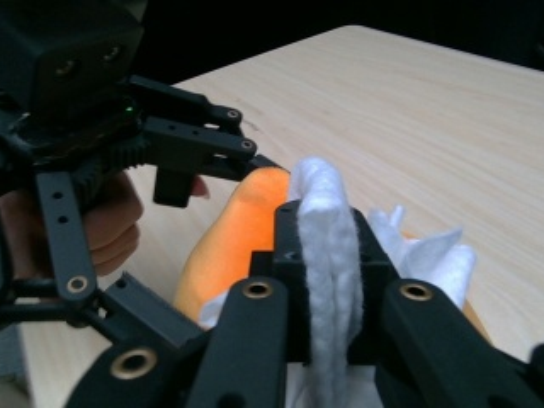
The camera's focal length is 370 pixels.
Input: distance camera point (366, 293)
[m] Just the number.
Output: 0.078
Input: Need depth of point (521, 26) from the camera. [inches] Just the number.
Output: 51.0
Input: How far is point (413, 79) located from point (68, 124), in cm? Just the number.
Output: 43.7
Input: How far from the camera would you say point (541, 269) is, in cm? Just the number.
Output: 23.7
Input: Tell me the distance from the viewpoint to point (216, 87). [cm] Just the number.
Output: 51.5
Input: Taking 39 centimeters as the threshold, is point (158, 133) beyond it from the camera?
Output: no
